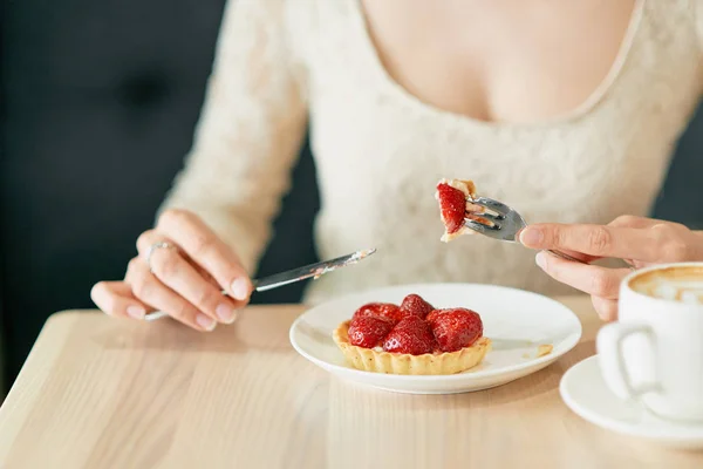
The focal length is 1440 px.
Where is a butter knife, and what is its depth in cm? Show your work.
Position in the image: (294, 274)
Endpoints: (144, 317), (374, 251)
Size in the image = sqrt((374 - 144)^2 + (317 - 251)^2) = 239 px
Actual size ≈ 17.1 cm
Depth = focal length * actual size / size in the image = 1440 * 17.1 / 239 = 103.0 cm
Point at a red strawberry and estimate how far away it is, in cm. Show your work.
Position in the image: (410, 337)
Endpoints: (383, 341), (432, 335)
Size in the image = sqrt((432 - 383)^2 + (341 - 335)^2) = 49 px
Actual size ≈ 3.2 cm
Depth = focal length * actual size / size in the image = 1440 * 3.2 / 49 = 94.0 cm
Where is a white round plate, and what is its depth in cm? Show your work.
Position in the image: (497, 317)
Endpoints: (291, 340), (579, 331)
Size in the image = sqrt((579 - 291)^2 + (340 - 331)^2) = 288 px
Actual size ≈ 20.1 cm
Depth = focal length * actual size / size in the image = 1440 * 20.1 / 288 = 100.5 cm
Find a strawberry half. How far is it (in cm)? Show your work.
Position in the image: (455, 328)
Endpoints: (430, 325), (482, 331)
Size in the image = sqrt((482 - 430)^2 + (331 - 325)^2) = 52 px
Actual size ≈ 3.3 cm
Depth = focal length * actual size / size in the image = 1440 * 3.3 / 52 = 91.4 cm
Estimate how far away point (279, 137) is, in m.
1.375
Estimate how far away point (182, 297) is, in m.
1.065
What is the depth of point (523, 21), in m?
1.281
